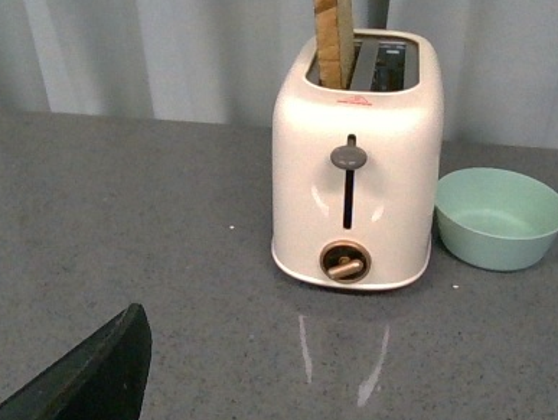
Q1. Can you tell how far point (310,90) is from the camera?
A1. about 41.7 centimeters

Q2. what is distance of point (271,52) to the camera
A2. about 71.0 centimeters

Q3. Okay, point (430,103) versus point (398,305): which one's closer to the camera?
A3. point (430,103)

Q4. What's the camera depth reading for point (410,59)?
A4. about 47.8 centimeters

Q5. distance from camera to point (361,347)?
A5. about 42.6 centimeters

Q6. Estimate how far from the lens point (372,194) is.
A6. about 40.8 centimeters

